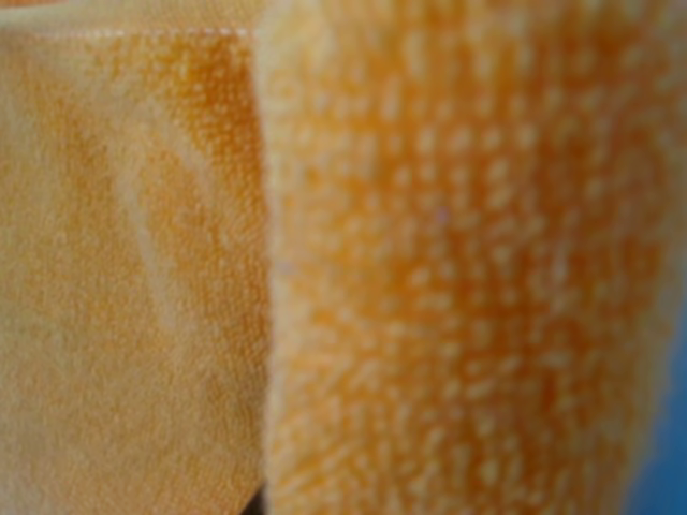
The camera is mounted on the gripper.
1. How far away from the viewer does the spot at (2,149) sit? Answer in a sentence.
The camera is separated from the spot at (2,149) by 137mm.
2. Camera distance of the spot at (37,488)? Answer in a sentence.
The distance between the lens and the spot at (37,488) is 150mm.
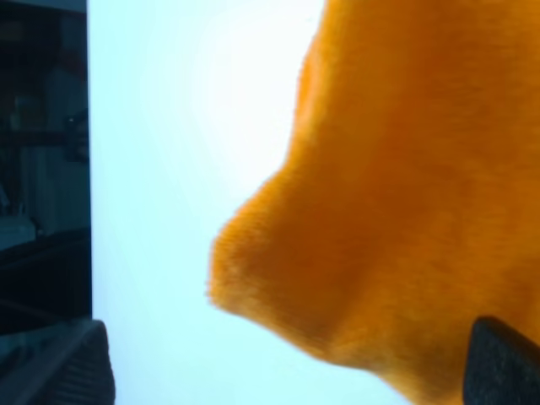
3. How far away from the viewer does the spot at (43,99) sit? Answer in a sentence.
The camera is separated from the spot at (43,99) by 2321mm.
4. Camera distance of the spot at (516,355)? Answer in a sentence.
The distance between the lens and the spot at (516,355) is 100mm.
